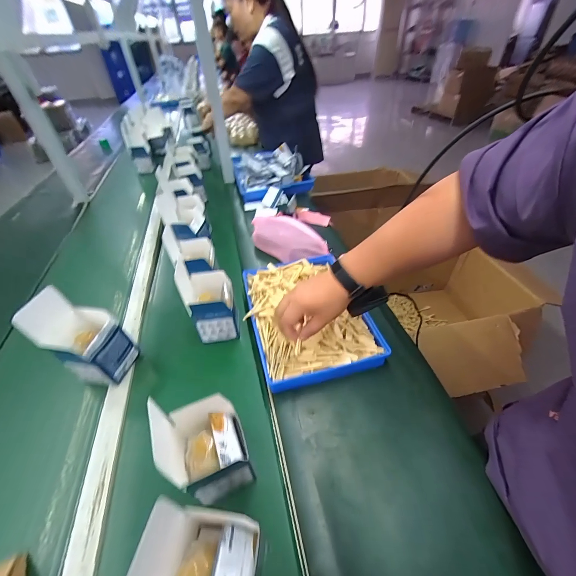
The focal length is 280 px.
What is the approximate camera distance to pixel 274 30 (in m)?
1.149

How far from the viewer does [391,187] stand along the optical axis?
3.566ft

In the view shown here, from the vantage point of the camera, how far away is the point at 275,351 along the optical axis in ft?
1.801

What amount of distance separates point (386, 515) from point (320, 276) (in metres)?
0.341

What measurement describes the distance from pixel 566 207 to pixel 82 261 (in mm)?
1310

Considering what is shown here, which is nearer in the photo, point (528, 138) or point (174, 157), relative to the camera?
point (528, 138)

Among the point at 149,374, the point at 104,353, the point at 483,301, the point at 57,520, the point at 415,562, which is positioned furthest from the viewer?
the point at 483,301

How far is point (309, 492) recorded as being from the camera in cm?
40.5

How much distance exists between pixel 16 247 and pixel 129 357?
90.8cm

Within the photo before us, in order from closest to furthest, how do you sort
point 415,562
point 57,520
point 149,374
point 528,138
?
point 528,138, point 415,562, point 57,520, point 149,374

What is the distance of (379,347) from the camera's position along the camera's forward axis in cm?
52.6

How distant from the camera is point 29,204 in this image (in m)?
1.143

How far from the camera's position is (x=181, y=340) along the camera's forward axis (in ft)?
2.028

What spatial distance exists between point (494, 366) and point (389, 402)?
0.470 m

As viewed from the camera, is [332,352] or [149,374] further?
[149,374]

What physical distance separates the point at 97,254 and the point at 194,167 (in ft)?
1.683

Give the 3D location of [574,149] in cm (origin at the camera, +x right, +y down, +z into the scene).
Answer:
(19.9, -9.6, 19.7)

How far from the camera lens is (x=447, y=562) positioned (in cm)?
34.3

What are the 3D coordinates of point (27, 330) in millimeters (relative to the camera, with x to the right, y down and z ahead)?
(-417, 68, 454)

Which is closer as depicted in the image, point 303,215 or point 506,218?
point 506,218

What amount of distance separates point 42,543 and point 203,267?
47.7 cm

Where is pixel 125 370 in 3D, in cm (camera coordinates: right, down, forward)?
(-31.7, 16.1, 55.1)

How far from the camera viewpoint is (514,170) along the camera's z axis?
0.276m
